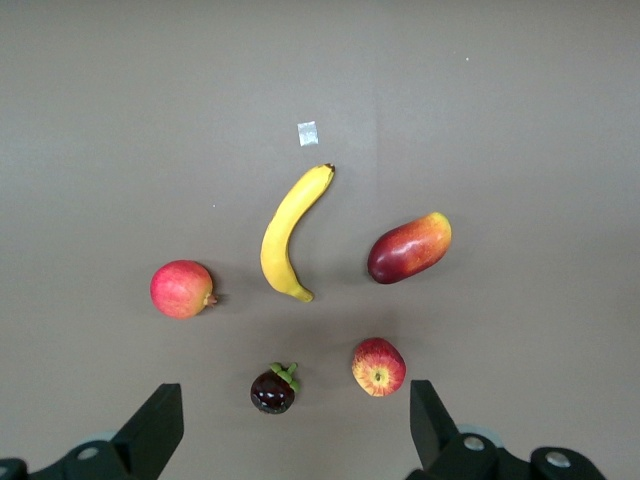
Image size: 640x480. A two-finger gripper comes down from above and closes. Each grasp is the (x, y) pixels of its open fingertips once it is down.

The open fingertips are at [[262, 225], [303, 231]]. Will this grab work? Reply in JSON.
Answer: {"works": true}

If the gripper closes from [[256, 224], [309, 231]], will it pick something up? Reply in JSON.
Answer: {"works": true}

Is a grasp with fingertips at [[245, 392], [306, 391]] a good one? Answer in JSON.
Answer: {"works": true}

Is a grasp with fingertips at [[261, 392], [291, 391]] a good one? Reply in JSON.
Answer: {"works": false, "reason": "too_narrow"}

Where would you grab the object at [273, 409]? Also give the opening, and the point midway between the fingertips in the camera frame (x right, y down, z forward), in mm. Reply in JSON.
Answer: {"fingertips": [[247, 378], [304, 395]], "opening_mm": 84, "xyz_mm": [-66, 199, 541]}

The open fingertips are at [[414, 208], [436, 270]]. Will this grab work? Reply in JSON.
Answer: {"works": true}

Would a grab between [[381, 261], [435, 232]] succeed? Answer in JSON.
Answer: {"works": false, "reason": "too_narrow"}

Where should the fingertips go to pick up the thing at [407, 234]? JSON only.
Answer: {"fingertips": [[394, 219], [421, 275]]}

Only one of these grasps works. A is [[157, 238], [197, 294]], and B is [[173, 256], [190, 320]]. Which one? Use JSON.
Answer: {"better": "B", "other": "finger_hits_object"}

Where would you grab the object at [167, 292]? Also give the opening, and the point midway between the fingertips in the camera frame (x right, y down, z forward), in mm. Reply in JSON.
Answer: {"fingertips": [[162, 260], [203, 315]], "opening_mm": 90, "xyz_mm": [-186, 58, 514]}

